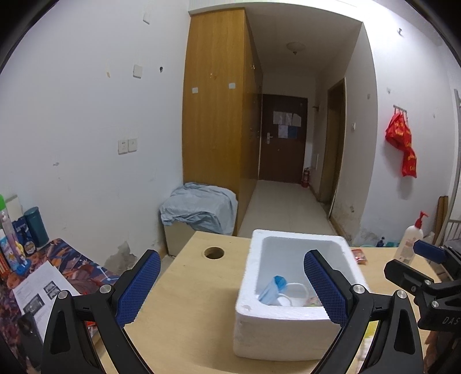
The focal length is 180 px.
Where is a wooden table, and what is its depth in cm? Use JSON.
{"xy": [184, 301], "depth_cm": 33.1}
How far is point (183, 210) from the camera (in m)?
1.355
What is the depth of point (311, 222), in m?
2.260
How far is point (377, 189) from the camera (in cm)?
127.2
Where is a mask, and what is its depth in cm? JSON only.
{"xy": [272, 287], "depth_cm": 26.5}
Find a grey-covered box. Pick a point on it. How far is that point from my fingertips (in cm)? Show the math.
Where the fingertips would meet: pixel (231, 246), depth ≈ 13.1 cm
Grey-covered box: pixel (199, 210), depth ≈ 134.5 cm
Ahead = object depth − fingertip depth = 134.5 − 13.1 = 121.4 cm
Right of the fingertips ≈ -24.8 cm
Down from the fingertips ≈ 4.0 cm
Total distance = √(ahead² + right² + down²) = √(121.4² + (-24.8)² + 4.0²) = 124.0 cm
